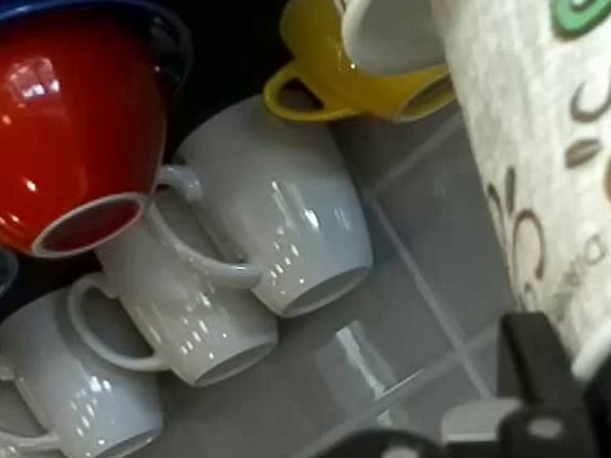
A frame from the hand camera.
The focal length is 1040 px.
[request] Which is at a greater distance from the camera, the red cup at <27, 119> or the surface at <116, 290>? Reply in plain English.
[reply] It would be the surface at <116, 290>.
[request] Which of the surface at <570, 109> or the surface at <16, 6> is the shorter distance from the camera? Reply in plain English.
[reply] That would be the surface at <570, 109>.
[request] Depth to the surface at <533, 385>, please. Reply in plain English.
[reply] I'd estimate 0.14 meters.
[request] Along the viewing direction, how far away is the surface at <359, 419>? Reply in plain English.
[reply] The surface at <359, 419> sits about 0.63 meters away.
[request] Estimate the camera's range to the surface at <225, 351>. Reply in plain English.
[reply] Estimated at 0.58 meters.
